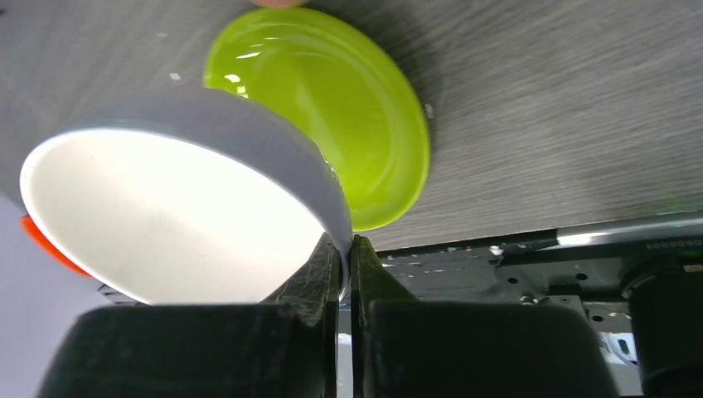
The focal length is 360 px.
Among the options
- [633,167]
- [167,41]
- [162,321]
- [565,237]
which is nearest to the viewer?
[162,321]

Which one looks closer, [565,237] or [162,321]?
[162,321]

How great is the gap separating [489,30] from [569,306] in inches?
7.21

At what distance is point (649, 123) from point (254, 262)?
196mm

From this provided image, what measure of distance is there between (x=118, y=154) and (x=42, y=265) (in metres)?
0.76

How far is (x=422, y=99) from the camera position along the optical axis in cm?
19.4

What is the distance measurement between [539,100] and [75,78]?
36.6cm

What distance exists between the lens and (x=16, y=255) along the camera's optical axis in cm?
66.4

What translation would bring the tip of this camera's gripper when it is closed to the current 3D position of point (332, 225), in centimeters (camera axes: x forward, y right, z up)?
(-3.5, -0.4, 0.9)

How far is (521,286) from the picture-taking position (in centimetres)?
24.3

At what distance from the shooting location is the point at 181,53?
24.2 cm

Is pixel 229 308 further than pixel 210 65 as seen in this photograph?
No

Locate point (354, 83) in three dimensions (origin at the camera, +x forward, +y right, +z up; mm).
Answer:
(190, 0, 62)

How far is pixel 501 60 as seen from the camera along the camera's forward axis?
0.544 feet

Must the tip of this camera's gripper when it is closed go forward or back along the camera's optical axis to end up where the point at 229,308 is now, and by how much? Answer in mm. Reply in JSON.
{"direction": "back", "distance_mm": 116}

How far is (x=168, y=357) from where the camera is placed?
31 mm

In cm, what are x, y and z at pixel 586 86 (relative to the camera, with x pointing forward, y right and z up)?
(15.9, 10.4, 5.1)

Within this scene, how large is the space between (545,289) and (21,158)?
24.84 inches

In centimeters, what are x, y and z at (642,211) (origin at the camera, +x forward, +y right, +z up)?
(18.5, 15.1, -0.6)

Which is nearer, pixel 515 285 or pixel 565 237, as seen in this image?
pixel 565 237

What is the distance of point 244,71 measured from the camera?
0.22 metres

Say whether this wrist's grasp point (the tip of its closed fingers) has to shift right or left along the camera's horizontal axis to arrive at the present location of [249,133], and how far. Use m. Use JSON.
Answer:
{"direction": "left", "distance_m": 0.027}

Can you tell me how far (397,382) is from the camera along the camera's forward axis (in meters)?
0.03

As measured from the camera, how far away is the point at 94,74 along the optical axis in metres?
0.29

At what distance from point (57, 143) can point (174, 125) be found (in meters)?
0.04

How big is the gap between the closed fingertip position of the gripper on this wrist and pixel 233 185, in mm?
66

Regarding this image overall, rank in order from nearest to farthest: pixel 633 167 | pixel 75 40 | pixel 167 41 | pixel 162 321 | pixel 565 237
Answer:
pixel 162 321, pixel 633 167, pixel 565 237, pixel 167 41, pixel 75 40
